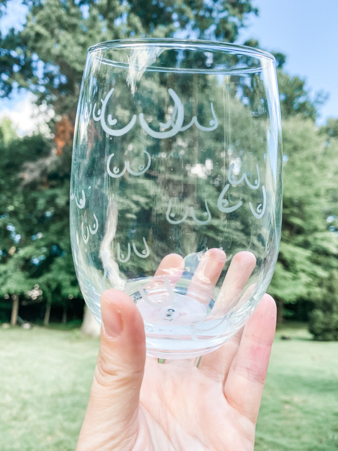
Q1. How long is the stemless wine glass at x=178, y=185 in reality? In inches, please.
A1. approximately 4.8 inches

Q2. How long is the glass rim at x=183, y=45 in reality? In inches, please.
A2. approximately 2.8 inches

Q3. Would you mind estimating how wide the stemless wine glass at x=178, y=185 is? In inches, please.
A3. approximately 3.2 inches

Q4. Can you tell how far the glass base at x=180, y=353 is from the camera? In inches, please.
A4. approximately 10.0 inches

